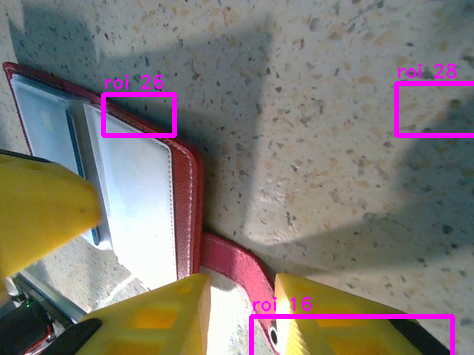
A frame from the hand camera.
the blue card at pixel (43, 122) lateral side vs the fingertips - left
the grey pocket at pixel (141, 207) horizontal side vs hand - left
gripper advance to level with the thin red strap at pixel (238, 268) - 24 millimetres
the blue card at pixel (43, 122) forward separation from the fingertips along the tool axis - 82 millimetres
